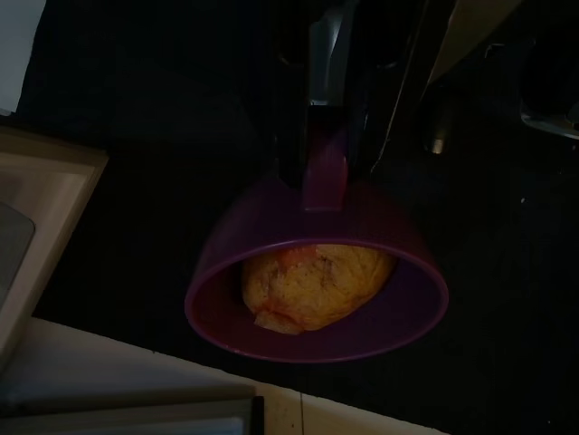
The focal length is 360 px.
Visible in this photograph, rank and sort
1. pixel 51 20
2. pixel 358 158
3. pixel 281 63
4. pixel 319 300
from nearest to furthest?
pixel 281 63 < pixel 358 158 < pixel 319 300 < pixel 51 20

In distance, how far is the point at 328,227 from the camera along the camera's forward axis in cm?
8.6

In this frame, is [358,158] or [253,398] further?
[253,398]

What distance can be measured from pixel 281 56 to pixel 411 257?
0.181 feet

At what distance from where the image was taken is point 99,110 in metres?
0.618

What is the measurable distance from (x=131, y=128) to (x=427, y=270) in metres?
0.642

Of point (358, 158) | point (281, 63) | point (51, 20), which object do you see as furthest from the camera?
point (51, 20)

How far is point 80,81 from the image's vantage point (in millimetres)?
607

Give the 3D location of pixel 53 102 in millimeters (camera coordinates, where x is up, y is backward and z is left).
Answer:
(212, -613, 405)

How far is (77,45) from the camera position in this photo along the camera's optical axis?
23.50 inches

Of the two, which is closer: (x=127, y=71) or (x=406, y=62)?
(x=406, y=62)

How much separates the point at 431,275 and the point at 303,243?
3.7cm

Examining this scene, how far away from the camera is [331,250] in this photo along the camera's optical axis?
0.451 feet

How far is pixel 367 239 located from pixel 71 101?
692 millimetres

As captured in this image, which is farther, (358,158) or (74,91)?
(74,91)

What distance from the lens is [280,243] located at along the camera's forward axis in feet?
0.280

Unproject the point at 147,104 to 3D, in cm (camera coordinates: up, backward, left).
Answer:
(20.9, -61.6, 24.4)

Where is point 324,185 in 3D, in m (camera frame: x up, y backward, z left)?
(0.010, -0.087, -0.008)

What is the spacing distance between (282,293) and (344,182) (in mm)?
74

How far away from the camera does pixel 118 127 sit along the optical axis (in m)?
0.624

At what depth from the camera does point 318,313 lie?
0.491ft

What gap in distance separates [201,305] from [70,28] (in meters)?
0.664

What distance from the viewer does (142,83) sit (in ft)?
1.999
